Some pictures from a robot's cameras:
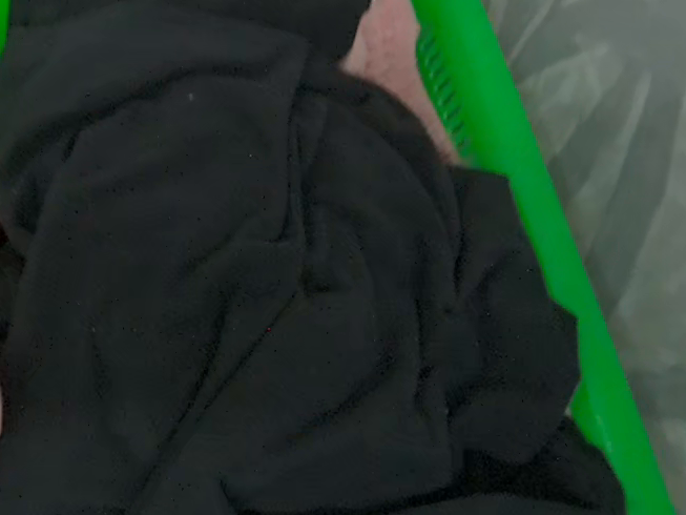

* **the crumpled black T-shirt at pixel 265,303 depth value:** 9.2in
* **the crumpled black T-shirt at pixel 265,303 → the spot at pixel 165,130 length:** 2.6in
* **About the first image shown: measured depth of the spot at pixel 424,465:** 10.2in
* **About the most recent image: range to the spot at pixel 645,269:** 15.2in
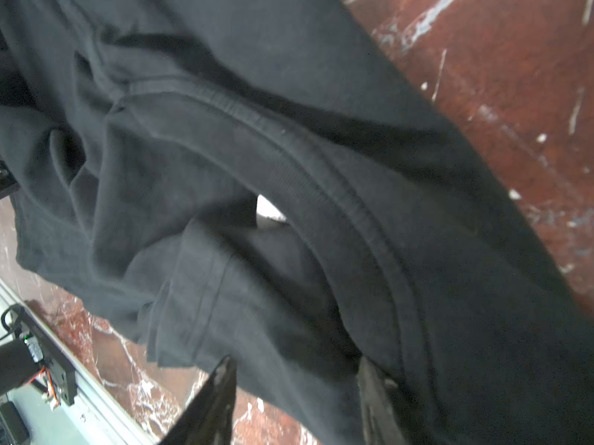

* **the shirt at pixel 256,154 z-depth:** 3.8in
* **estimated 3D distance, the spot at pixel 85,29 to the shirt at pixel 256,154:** 4.6in
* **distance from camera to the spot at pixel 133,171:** 5.1in
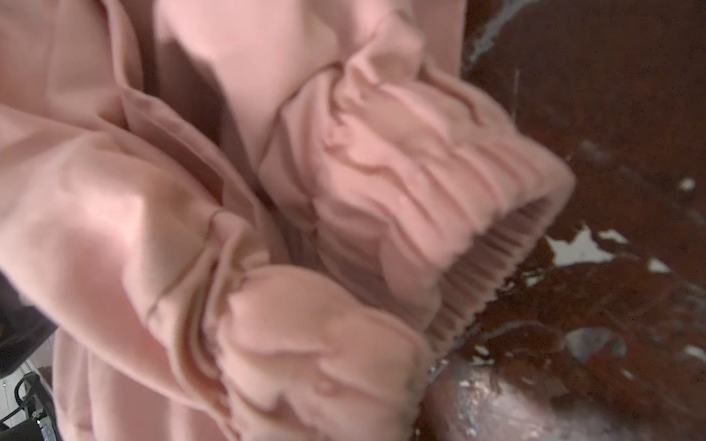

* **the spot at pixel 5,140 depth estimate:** 2.3in
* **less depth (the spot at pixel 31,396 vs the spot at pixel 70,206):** the spot at pixel 70,206
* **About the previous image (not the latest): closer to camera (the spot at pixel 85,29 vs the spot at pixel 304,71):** the spot at pixel 304,71
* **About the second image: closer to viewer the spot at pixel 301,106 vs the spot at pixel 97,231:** the spot at pixel 301,106
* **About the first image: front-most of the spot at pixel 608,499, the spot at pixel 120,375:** the spot at pixel 120,375
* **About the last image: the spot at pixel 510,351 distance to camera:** 4.1in
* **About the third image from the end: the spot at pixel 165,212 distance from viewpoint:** 9.1in
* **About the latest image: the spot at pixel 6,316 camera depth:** 4.5in
